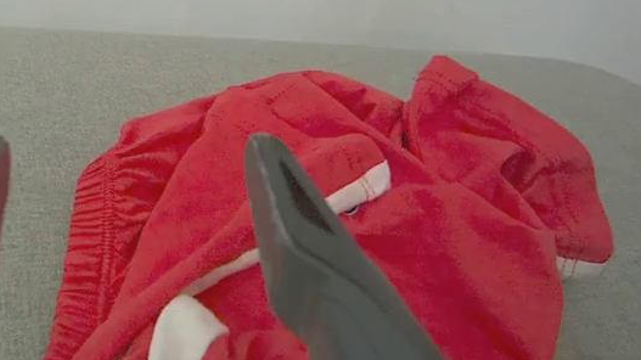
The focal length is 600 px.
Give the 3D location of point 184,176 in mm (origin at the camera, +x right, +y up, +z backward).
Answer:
(-54, 1, -239)

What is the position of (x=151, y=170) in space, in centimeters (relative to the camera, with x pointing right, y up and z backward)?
(-6.9, 0.3, -24.5)

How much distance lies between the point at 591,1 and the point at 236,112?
729 mm

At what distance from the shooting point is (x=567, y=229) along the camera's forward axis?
29.6cm

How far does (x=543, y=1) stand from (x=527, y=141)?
59.3 cm

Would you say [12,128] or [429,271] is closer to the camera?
[429,271]

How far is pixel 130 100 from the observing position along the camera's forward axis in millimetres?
333

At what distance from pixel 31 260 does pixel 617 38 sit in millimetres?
914

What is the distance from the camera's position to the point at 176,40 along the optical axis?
0.441 m

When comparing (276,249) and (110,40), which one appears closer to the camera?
(276,249)

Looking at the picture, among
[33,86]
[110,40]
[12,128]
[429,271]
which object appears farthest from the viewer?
[110,40]

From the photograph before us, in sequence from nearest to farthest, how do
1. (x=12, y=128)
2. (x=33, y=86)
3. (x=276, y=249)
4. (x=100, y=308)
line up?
(x=276, y=249)
(x=100, y=308)
(x=12, y=128)
(x=33, y=86)

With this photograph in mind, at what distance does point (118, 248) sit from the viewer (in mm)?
217

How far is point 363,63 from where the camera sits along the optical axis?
49.3 centimetres

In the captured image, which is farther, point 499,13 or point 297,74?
point 499,13

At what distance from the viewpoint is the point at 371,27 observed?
73.4 cm

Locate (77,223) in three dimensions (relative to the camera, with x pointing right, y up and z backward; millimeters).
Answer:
(-94, -18, -225)

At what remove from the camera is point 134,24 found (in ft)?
1.939

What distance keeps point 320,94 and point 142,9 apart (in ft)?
1.179

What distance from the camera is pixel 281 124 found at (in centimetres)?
28.3

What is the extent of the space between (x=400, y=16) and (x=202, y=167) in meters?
0.550

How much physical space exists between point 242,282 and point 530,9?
0.719 meters

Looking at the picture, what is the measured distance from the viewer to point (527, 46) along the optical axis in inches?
34.28
